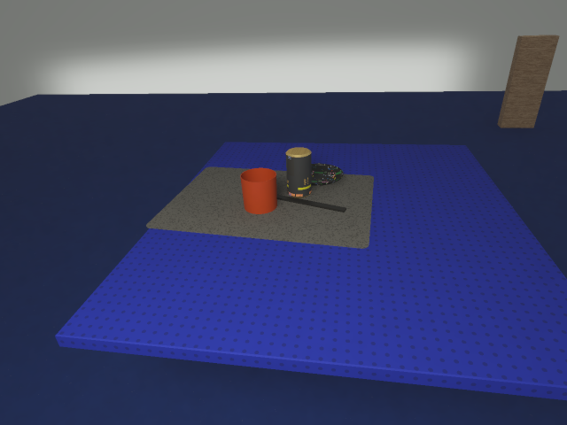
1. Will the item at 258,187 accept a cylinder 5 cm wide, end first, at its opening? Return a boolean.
True
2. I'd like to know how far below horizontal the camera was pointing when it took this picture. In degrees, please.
Approx. 29°
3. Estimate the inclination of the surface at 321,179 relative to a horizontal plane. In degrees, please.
Approx. 7°
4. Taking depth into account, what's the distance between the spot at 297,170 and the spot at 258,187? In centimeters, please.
Approx. 12 cm
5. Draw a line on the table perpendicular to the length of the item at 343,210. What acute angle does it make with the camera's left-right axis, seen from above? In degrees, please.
Approx. 62°
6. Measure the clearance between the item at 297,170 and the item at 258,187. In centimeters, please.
Approx. 4 cm
